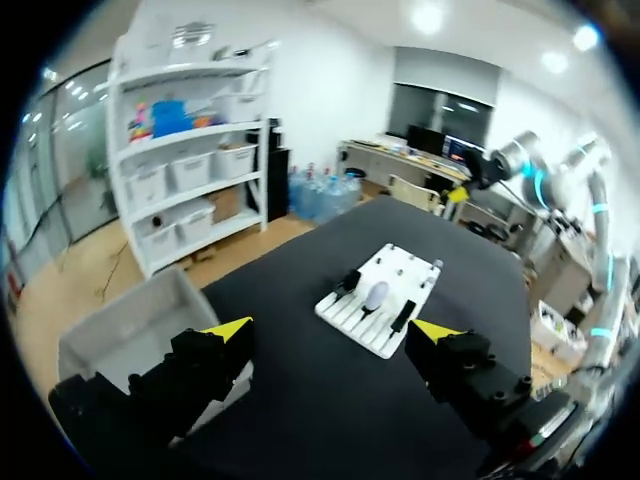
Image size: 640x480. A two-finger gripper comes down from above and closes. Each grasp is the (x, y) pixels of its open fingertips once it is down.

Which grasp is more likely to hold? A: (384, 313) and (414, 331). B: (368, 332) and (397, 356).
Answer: A

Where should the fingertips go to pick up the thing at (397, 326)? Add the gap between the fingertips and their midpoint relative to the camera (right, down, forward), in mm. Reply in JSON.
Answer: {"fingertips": [[389, 318], [408, 329]], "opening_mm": 40, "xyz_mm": [121, 139, 336]}

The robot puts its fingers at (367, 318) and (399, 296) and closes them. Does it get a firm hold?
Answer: No

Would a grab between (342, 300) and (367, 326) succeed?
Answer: No

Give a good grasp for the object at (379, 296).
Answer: [[365, 293], [384, 309]]

